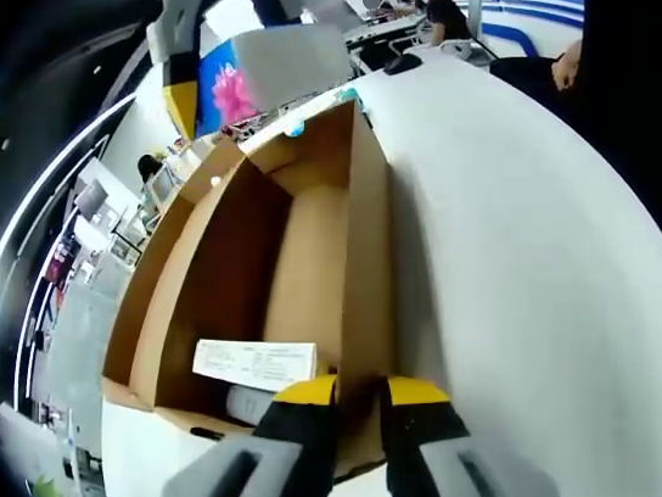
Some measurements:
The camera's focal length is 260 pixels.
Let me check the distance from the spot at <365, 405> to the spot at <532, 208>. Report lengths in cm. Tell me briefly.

Estimated: 19.5 cm.

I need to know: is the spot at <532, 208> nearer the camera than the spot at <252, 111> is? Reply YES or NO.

NO.

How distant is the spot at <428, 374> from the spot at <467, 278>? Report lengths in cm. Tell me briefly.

Estimated: 7.5 cm.

